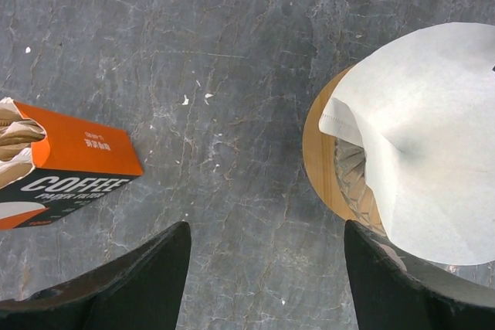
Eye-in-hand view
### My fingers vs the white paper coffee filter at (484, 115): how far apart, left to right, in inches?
Right: 3.9 in

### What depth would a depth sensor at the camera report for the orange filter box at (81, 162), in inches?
About 10.5 in

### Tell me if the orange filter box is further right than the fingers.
No

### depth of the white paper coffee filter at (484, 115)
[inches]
About 5.9 in

